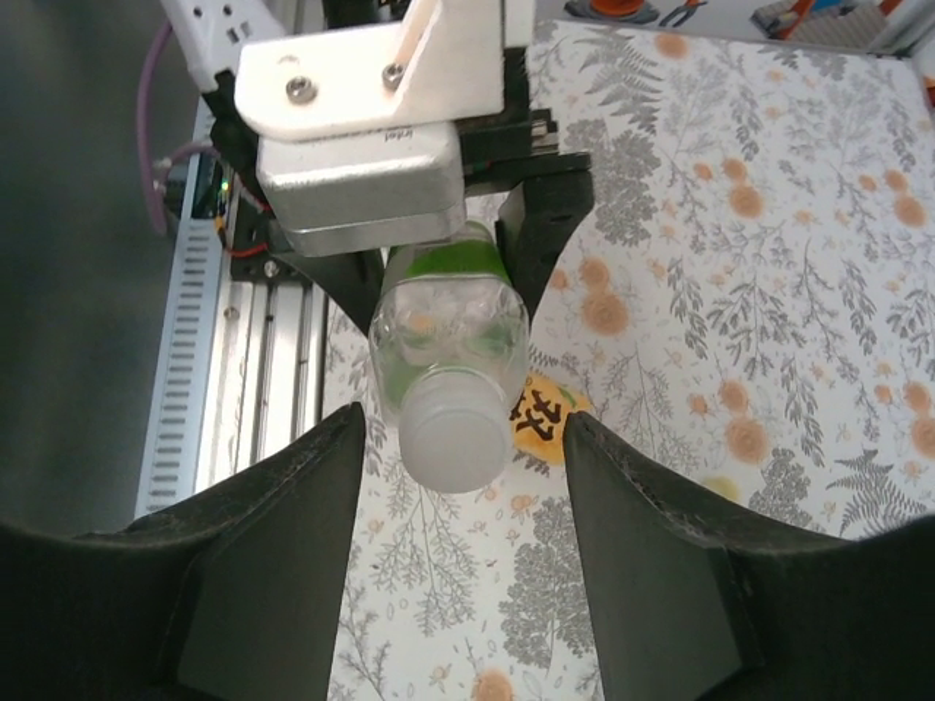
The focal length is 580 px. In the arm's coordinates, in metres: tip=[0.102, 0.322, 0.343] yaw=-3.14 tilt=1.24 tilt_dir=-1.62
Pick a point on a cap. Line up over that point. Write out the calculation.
Cap: at (455, 440)
Spot straight below the gripper: (463, 422)
Offset right in the picture ≈ -0.002 m
Offset up in the picture ≈ -0.005 m
Picture right, in the arm's axes = (cos(yaw), sin(yaw)) = (cos(-3.14), sin(-3.14)) = (-1.000, -0.002)
Picture up, in the arm's axes = (-sin(yaw), cos(yaw)) = (0.002, -1.000)
Move = offset right × picture right + offset up × picture up = -0.002 × (-1.000, -0.002) + (-0.005) × (0.002, -1.000) = (0.002, 0.005) m
Goal = tip + move = (0.102, 0.322) + (0.002, 0.005) = (0.104, 0.327) m
Length of the move = √(0.002² + 0.005²) = 0.005 m
Already lined up (within 0.02 m)? 0.005 < 0.02, so yes
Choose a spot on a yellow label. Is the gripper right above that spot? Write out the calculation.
Yellow label: at (544, 416)
Spot straight below the gripper: (463, 422)
Offset right in the picture ≈ 0.101 m
Offset up in the picture ≈ 0.072 m
Picture right, in the arm's axes = (cos(yaw), sin(yaw)) = (cos(-3.14), sin(-3.14)) = (-1.000, -0.002)
Picture up, in the arm's axes = (-sin(yaw), cos(yaw)) = (0.002, -1.000)
Move = offset right × picture right + offset up × picture up = 0.101 × (-1.000, -0.002) + 0.072 × (0.002, -1.000) = (-0.101, -0.072) m
Goal = tip + move = (0.102, 0.322) + (-0.101, -0.072) = (0.001, 0.250) m
Length of the move = √((-0.101)² + (-0.072)²) = 0.124 m
Lined up (within 0.02 m)? 0.124 ≥ 0.02, so no
